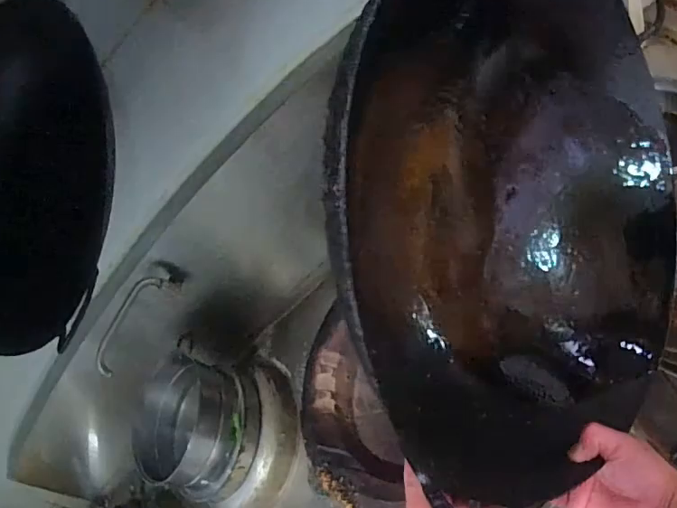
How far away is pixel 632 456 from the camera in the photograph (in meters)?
0.370

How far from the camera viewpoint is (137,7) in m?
0.927

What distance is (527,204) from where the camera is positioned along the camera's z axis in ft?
1.432

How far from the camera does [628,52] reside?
0.498m

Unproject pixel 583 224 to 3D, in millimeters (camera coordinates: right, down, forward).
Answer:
(203, -27, 434)

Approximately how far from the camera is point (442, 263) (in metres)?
0.401

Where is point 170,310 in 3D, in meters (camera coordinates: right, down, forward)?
(-0.390, 0.112, 1.223)

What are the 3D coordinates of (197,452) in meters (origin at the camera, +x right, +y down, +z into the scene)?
(-0.306, 0.374, 1.052)

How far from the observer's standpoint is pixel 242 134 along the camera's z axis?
42.93 inches

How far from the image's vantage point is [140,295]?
1195 millimetres

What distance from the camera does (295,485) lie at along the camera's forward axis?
3.454 ft

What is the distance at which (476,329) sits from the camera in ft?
1.301
